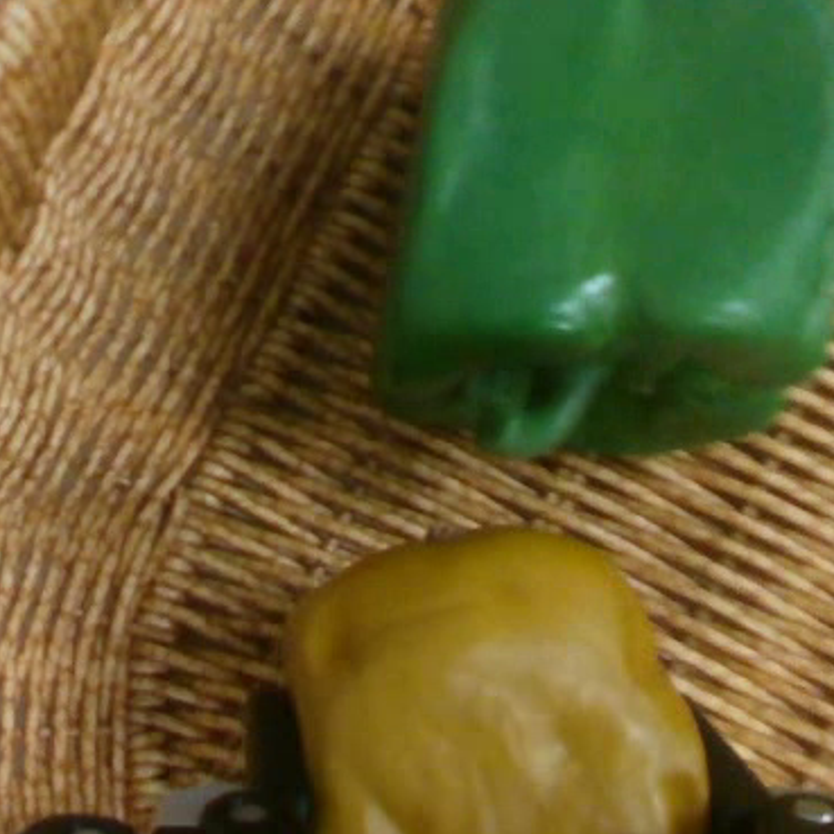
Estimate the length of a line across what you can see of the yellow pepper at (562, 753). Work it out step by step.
True size ≈ 4.4 cm
Opposite edges: (316, 803), (697, 727)
Size in the image = √((697 − 316)² + (803 − 727)²) = 389 px
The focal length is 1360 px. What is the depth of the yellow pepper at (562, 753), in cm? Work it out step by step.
Distance = focal length × true size / size in the image = 1360 × 4.4 / 389 = 15.4 cm
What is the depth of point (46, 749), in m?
0.232
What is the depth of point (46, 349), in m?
0.224
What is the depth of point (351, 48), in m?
0.254
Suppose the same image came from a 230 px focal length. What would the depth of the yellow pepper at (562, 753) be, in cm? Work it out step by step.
Distance = focal length × true size / size in the image = 230 × 4.4 / 389 = 2.6 cm
